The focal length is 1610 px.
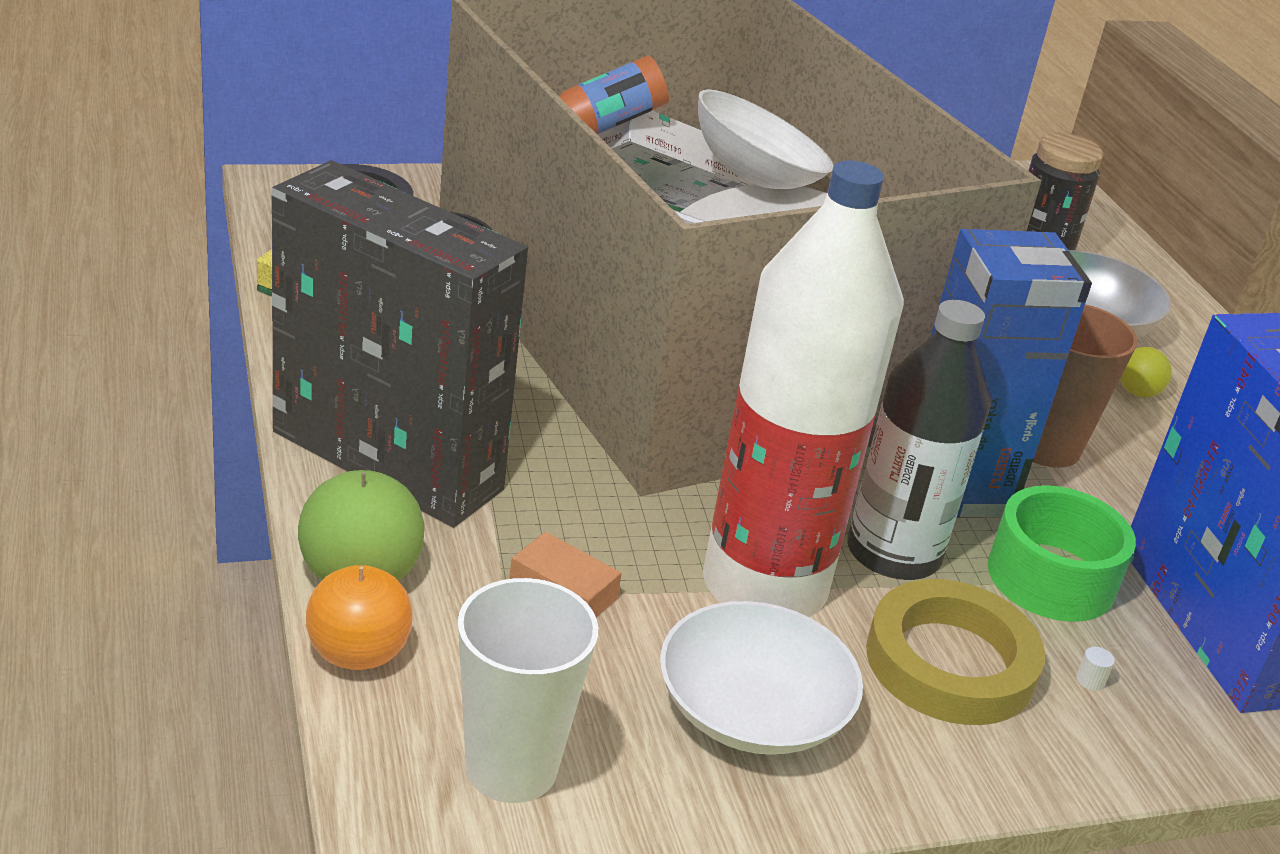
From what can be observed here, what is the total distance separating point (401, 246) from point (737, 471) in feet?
0.842

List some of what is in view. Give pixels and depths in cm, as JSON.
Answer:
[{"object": "bottle", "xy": [923, 450], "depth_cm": 106.3}]

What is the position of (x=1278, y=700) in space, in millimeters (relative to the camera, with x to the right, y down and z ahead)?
(420, 180, 1058)

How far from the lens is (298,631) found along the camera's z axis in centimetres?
100.8

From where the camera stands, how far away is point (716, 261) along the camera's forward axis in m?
1.069

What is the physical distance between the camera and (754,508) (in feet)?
3.366

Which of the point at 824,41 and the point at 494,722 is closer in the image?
the point at 494,722

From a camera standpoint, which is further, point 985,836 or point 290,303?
point 290,303

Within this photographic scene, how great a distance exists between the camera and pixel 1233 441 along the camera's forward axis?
105.3 centimetres

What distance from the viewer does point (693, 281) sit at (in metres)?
1.070

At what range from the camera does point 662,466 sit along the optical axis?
115.8 cm

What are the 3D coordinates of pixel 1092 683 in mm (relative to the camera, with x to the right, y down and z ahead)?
(297, 168, 1055)

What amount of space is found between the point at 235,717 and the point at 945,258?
0.982 m

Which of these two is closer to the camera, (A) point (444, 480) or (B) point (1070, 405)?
(A) point (444, 480)

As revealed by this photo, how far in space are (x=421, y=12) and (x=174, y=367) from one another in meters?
0.859

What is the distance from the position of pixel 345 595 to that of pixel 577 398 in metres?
0.329

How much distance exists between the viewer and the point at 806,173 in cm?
126.0

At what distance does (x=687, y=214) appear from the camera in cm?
130.0
